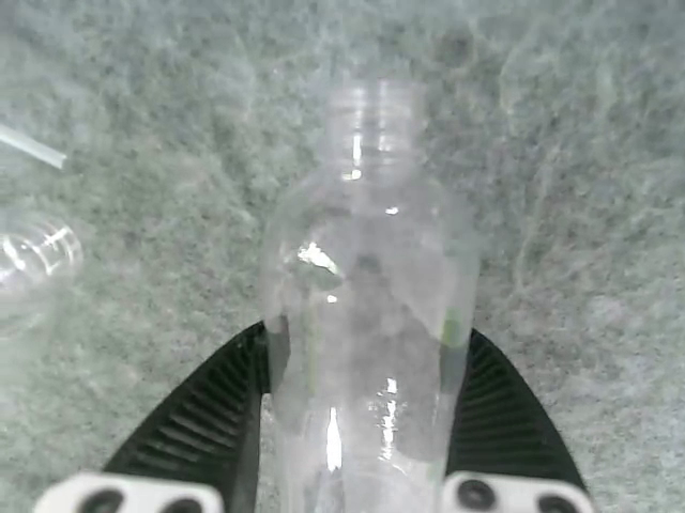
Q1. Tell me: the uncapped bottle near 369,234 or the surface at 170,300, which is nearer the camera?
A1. the uncapped bottle near 369,234

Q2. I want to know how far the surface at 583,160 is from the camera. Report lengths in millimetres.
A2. 108 mm

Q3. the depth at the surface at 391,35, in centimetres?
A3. 9.9 cm

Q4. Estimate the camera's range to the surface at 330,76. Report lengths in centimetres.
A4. 10.3 cm

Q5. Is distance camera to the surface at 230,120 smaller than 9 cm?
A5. nope

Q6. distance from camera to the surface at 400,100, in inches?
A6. 4.0 in

